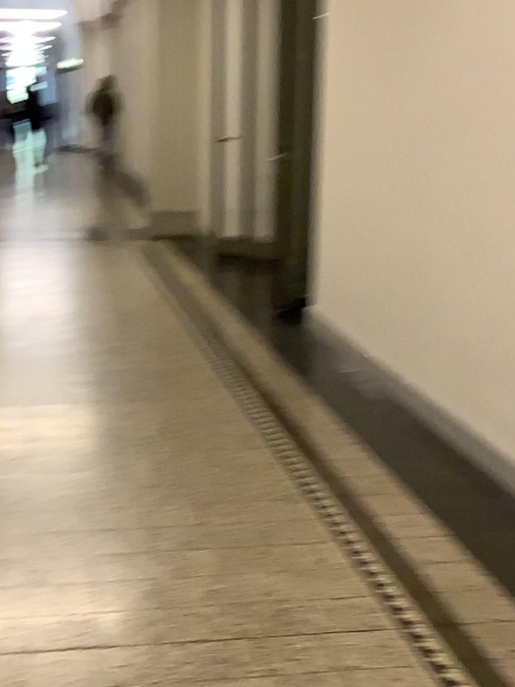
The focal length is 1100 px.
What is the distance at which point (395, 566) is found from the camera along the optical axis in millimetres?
3440

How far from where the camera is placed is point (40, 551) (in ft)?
11.4

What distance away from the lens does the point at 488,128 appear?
433cm

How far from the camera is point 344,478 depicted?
419 centimetres

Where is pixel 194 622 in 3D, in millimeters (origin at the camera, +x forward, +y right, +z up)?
(3037, -174, -776)

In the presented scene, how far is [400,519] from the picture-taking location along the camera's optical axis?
3812 mm

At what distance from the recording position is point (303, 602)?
125 inches

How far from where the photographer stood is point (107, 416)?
16.0ft

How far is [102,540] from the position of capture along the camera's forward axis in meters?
3.58

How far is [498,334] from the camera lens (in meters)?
4.29
